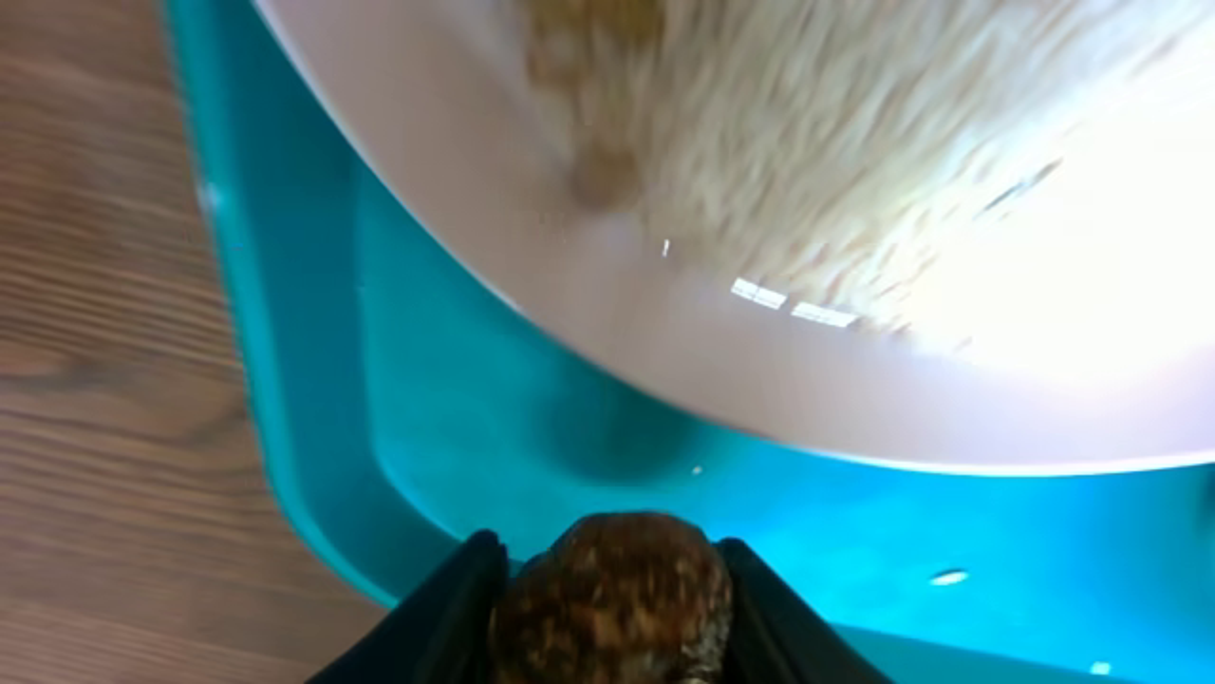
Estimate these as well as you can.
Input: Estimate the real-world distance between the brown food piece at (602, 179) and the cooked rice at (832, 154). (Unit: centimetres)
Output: ~3.2 centimeters
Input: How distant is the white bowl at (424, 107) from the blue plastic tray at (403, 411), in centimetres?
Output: ~7.2 centimeters
